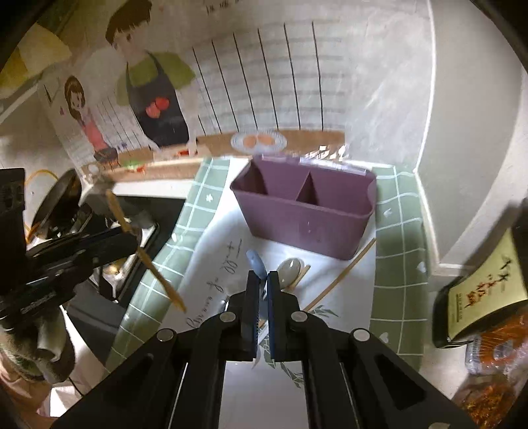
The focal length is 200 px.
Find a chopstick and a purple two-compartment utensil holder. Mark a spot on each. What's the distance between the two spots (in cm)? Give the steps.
Chopstick: at (341, 275), depth ≈ 26.9 cm
Purple two-compartment utensil holder: at (307, 211), depth ≈ 23.5 cm
Gap in the image plane ≈ 10.6 cm
Depth gap = 26.9 − 23.5 = 3.4 cm
Straight-line distance = √(gap in the image plane² + depth gap²) = √(10.6² + 3.4²) = 11.1 cm
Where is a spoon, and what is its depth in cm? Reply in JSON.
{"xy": [289, 267], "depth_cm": 29.1}
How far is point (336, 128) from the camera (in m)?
0.302
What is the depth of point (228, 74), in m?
0.272
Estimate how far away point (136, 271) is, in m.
0.340
